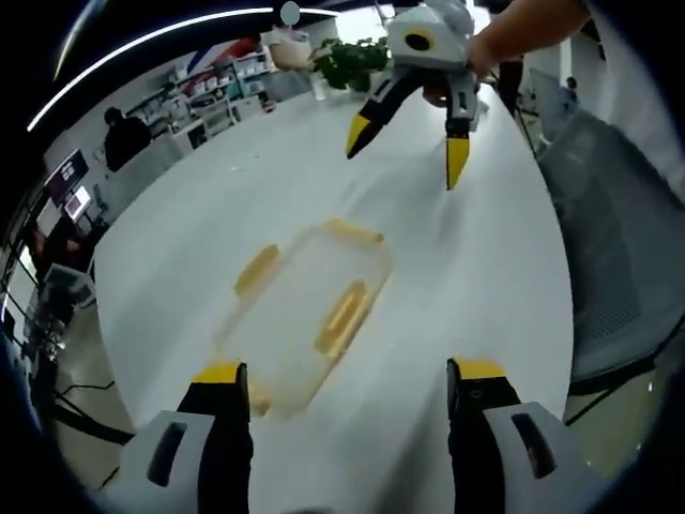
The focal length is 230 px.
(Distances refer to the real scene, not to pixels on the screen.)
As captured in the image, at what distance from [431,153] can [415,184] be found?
116 mm

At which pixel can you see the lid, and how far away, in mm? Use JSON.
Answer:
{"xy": [305, 311], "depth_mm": 197}

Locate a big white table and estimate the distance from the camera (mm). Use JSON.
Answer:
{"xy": [214, 193], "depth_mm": 392}

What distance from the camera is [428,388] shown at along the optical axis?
0.14 m

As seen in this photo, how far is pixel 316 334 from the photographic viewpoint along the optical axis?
0.593 ft

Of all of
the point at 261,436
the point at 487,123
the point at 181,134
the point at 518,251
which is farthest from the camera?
the point at 181,134

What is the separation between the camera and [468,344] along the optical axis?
153 mm

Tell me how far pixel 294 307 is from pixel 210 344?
0.10 metres

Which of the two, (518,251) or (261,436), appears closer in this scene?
(261,436)

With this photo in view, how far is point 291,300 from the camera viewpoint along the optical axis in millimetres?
206

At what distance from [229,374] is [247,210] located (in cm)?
28.4

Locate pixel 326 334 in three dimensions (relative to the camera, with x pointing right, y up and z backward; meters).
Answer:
(-0.014, -0.051, -0.147)

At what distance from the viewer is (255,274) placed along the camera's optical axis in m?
0.20

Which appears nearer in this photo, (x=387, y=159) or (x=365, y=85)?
(x=387, y=159)

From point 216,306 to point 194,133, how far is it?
2918 mm

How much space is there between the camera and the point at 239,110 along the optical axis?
2.30 meters

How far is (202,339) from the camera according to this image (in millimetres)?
188

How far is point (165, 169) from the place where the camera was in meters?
0.75

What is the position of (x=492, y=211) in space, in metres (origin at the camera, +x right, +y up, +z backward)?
(0.184, 0.060, -0.243)
